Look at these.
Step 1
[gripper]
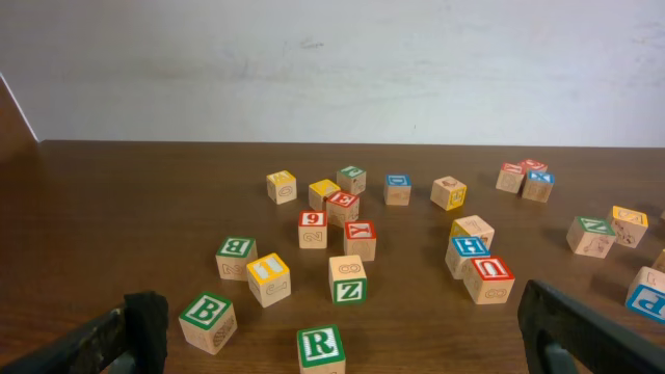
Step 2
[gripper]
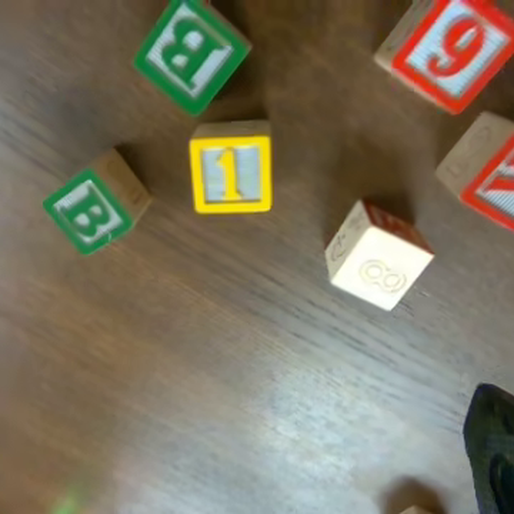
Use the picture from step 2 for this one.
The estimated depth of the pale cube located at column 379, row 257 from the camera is 18.5 cm.
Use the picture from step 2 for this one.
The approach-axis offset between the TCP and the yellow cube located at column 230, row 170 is 10.5 cm.
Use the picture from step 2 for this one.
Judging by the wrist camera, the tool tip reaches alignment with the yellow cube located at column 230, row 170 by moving up.
